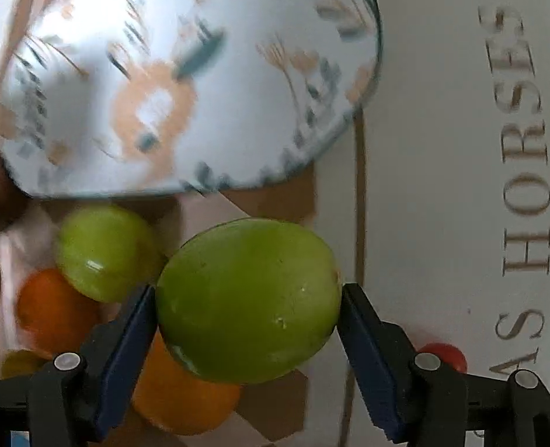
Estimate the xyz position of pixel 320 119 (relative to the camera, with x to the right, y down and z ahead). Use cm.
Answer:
(2.0, -4.5, 15.3)

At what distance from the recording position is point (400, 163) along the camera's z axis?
0.16m

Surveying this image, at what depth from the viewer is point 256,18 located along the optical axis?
17.4 centimetres

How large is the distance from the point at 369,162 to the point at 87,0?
22.2cm

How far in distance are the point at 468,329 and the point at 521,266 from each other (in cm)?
4.0

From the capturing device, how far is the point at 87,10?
20.1cm

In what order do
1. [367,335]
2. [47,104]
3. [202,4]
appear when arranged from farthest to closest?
[47,104] > [202,4] > [367,335]

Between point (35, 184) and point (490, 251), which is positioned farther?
point (35, 184)

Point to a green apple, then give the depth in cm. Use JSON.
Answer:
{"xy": [248, 300], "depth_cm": 9.1}

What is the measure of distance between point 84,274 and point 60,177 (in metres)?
0.08

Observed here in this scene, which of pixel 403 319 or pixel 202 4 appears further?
pixel 202 4

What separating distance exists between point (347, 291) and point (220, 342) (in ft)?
0.13

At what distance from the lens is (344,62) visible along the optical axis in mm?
152

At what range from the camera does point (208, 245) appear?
10.3 cm

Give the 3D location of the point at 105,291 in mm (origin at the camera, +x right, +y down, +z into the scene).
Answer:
(-83, 35, 164)

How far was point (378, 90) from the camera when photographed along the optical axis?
165mm

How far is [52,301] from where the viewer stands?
18.0cm

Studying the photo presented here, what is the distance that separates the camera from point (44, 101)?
22.1cm
